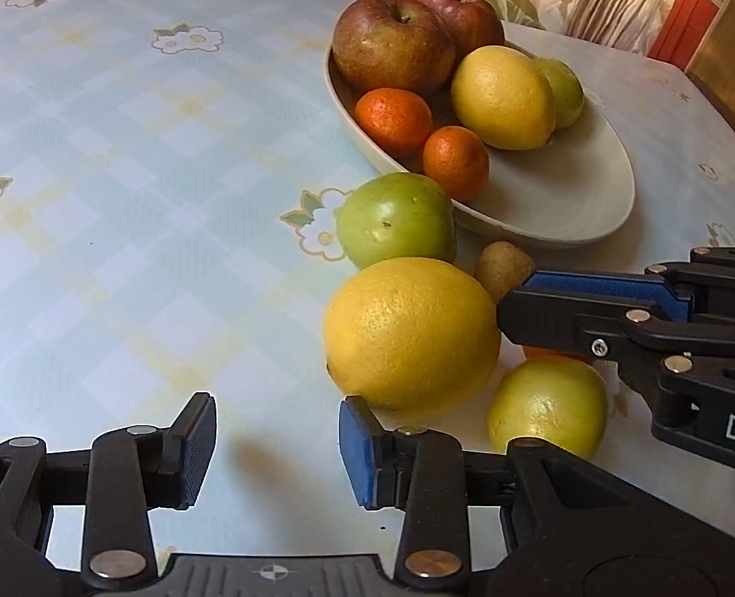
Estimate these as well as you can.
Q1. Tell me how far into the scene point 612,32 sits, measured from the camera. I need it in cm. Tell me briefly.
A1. Around 54.4 cm.

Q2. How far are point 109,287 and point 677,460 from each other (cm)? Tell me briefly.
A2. Straight line: 25.2 cm.

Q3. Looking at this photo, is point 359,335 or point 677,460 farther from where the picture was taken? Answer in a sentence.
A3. It would be point 677,460.

